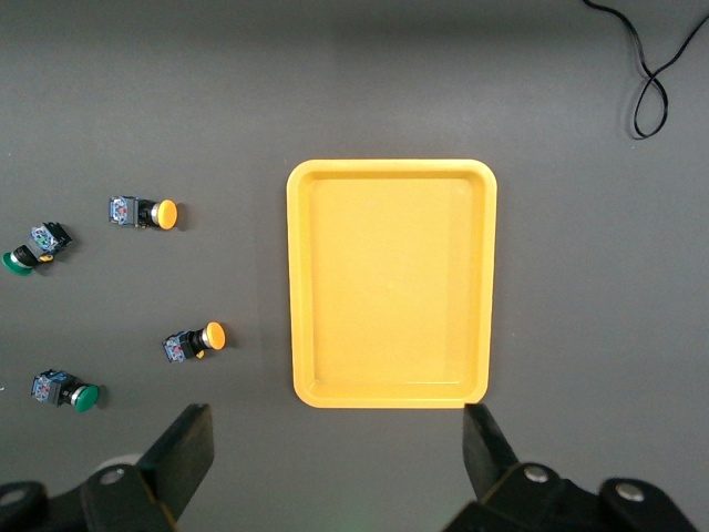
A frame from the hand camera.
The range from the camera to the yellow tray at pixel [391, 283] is 587 mm.
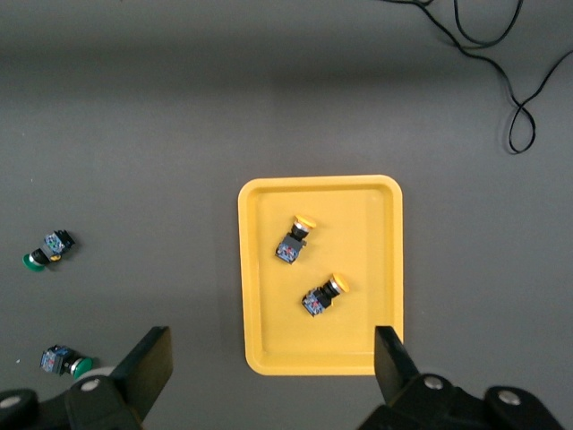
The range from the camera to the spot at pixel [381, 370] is 136 mm.
